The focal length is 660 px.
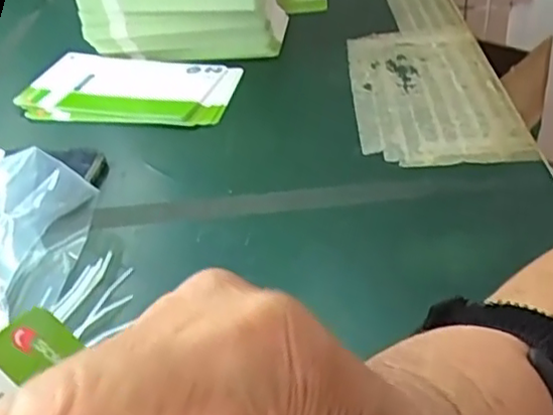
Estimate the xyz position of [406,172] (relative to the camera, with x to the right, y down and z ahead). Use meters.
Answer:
(0.097, -0.026, 0.487)

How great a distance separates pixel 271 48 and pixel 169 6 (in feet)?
0.349

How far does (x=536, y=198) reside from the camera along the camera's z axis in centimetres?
44.4

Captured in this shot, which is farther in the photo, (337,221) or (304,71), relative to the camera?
(304,71)

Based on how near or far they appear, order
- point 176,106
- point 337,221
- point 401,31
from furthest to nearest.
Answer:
point 401,31
point 176,106
point 337,221

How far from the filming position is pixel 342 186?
0.487 meters

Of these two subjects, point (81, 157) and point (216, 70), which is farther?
point (216, 70)

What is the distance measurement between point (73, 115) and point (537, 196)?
403 millimetres

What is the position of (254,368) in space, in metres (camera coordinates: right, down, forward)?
(-0.004, 0.030, 0.124)

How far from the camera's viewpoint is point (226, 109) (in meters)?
0.594

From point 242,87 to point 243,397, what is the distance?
0.520 meters

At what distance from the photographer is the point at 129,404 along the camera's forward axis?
0.115m

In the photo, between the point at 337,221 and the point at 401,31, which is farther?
the point at 401,31

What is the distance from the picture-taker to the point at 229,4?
1.978ft

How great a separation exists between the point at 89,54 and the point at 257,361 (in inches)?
24.17

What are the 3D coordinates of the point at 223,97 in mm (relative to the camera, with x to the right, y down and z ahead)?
(-49, -101, 608)

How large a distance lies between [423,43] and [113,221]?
35.9cm

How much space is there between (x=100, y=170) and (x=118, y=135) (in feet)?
0.161

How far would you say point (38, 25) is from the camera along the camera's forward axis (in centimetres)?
79.2

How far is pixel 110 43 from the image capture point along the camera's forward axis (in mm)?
663

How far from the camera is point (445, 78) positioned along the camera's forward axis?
1.950ft

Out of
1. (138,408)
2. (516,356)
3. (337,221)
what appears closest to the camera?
(138,408)

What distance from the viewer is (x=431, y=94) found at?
22.61 inches
